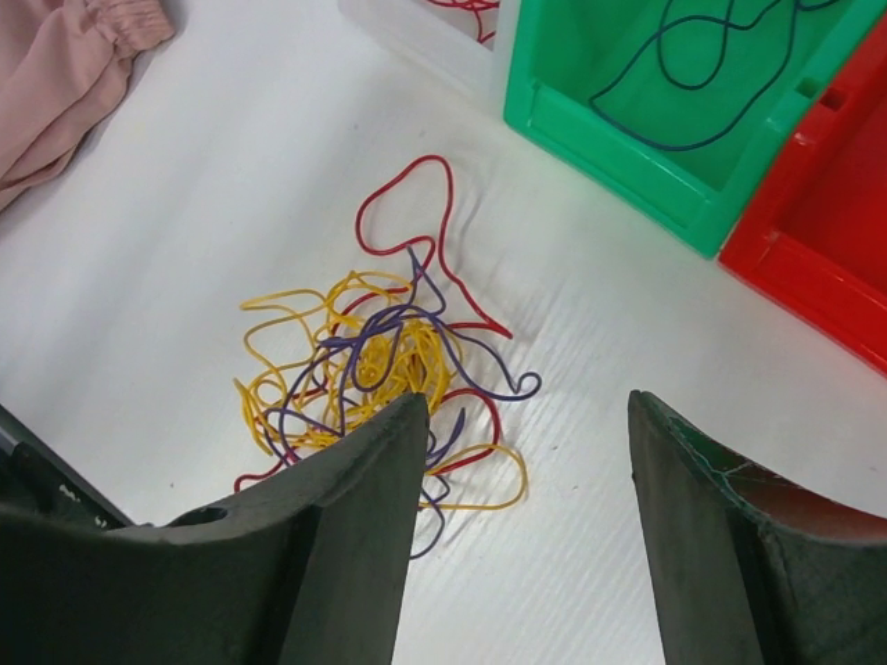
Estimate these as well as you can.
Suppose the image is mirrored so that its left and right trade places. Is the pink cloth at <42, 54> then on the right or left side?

right

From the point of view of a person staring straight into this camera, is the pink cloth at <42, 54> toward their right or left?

right

